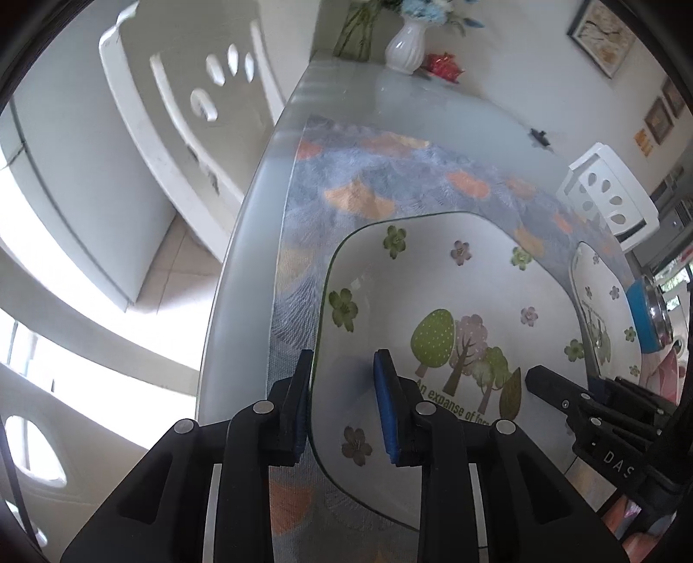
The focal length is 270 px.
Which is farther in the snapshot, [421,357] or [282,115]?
[282,115]

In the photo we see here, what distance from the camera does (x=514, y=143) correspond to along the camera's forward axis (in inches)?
16.47

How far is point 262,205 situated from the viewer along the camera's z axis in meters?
0.18

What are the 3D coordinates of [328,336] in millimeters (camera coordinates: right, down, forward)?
(-6, 20, 112)

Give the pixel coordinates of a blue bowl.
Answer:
(640,315)

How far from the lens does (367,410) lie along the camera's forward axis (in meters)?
0.11

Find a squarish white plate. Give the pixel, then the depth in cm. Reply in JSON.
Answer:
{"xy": [433, 282], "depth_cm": 15.8}

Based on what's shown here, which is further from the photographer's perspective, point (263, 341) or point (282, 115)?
point (282, 115)

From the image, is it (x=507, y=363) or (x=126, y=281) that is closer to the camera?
(x=507, y=363)

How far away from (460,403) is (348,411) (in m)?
0.07

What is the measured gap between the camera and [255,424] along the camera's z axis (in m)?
0.07

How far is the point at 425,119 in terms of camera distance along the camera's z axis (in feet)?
1.09

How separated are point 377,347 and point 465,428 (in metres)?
0.07

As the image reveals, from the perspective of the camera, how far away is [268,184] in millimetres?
192

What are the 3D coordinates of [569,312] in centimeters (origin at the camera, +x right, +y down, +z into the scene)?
(16.8, 1.7, 14.5)

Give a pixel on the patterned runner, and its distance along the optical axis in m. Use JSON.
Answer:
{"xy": [368, 173], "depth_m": 0.219}

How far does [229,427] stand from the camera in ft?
0.22

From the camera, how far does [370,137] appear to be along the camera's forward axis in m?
0.26

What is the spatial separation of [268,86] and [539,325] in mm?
522

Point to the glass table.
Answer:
(243, 269)

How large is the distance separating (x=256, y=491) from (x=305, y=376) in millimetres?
53
